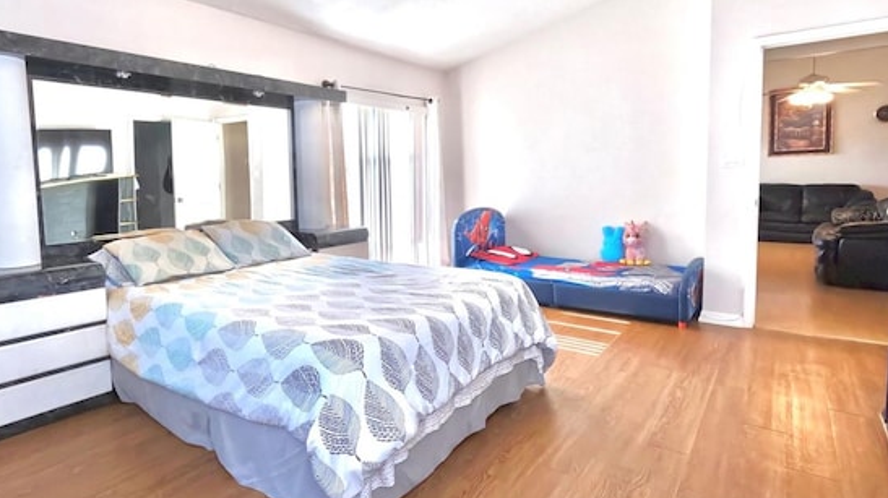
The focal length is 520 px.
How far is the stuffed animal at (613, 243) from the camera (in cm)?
487.9
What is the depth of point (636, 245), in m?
4.750
